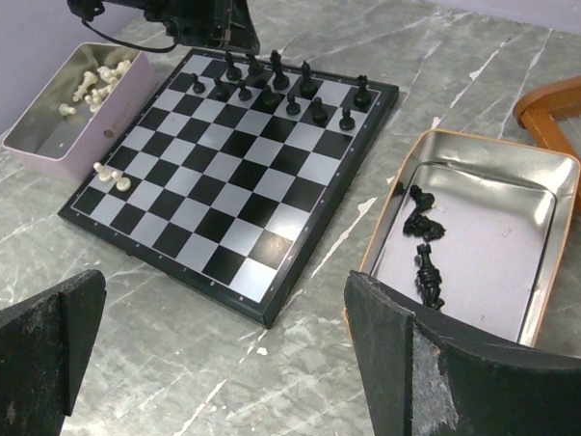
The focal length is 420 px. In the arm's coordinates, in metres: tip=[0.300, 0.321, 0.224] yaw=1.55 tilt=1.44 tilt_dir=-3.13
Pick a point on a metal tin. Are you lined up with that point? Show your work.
Metal tin: at (503, 183)
Where the gripper would land if lowered straight down: (304, 396)
Offset right in the picture ≈ 0.189 m
Offset up in the picture ≈ 0.163 m
Picture right, in the arm's axes = (cos(yaw), sin(yaw)) = (cos(1.55), sin(1.55)) = (0.021, 1.000)
Picture up, in the arm's axes = (-sin(yaw), cos(yaw)) = (-1.000, 0.021)
Move = offset right × picture right + offset up × picture up = 0.189 × (0.021, 1.000) + 0.163 × (-1.000, 0.021) = (-0.159, 0.192) m
New position = tip + move = (0.300, 0.321) + (-0.159, 0.192) = (0.141, 0.513) m
Distance to move = √((-0.159)² + 0.192²) = 0.249 m
Lined up (within 0.02 m)? 0.249 ≥ 0.02, so no
